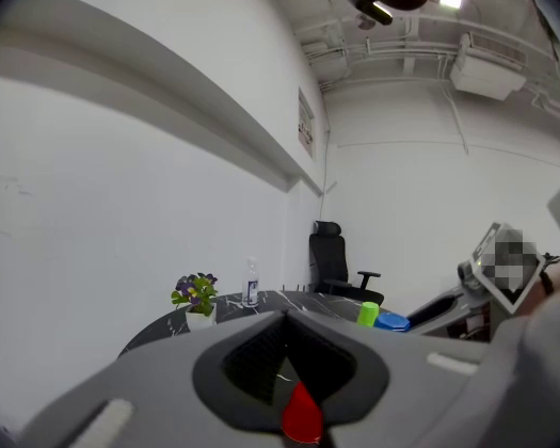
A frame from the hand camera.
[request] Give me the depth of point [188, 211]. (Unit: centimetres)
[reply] 54.4
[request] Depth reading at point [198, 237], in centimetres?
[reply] 58.7
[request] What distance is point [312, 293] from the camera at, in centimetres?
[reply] 68.4
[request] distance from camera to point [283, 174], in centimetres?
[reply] 123.6
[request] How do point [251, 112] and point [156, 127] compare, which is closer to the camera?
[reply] point [156, 127]
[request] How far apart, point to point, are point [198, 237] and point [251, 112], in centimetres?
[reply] 55.8
